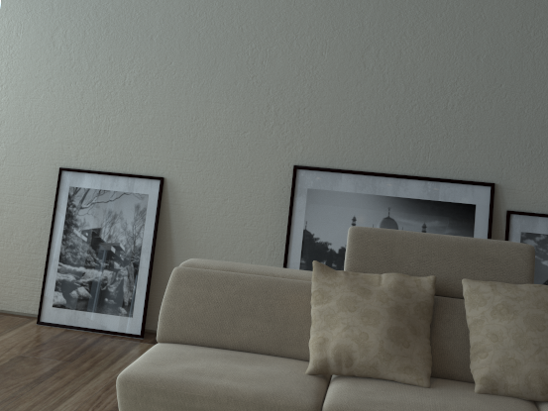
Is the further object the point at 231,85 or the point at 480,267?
the point at 231,85

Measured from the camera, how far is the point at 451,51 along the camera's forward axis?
17.1 ft

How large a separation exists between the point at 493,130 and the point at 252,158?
1445mm

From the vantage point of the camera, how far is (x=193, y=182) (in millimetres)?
5498

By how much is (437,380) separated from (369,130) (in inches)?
80.6

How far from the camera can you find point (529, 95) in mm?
5172

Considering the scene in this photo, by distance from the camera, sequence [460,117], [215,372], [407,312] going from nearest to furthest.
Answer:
[215,372]
[407,312]
[460,117]

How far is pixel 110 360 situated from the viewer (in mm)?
4864

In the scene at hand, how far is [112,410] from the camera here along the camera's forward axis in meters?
4.06

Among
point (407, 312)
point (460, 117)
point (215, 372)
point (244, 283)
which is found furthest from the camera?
point (460, 117)

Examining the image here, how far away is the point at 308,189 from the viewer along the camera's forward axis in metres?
5.35

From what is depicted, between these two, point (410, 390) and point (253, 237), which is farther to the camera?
point (253, 237)

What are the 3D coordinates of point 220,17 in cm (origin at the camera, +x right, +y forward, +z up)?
(-33, 540, 117)

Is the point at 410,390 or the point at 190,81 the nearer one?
the point at 410,390

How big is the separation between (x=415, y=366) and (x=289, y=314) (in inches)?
22.8

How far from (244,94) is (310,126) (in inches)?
18.0

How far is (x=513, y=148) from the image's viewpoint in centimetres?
521

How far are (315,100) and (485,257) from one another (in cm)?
187

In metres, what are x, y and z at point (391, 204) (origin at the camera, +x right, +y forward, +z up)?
(0.70, 5.28, 0.01)

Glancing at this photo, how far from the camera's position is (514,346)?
3.51m

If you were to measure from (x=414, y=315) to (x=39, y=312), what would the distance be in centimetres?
277

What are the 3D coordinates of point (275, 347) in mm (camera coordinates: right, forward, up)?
(6, 3763, -593)

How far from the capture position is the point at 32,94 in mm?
5613
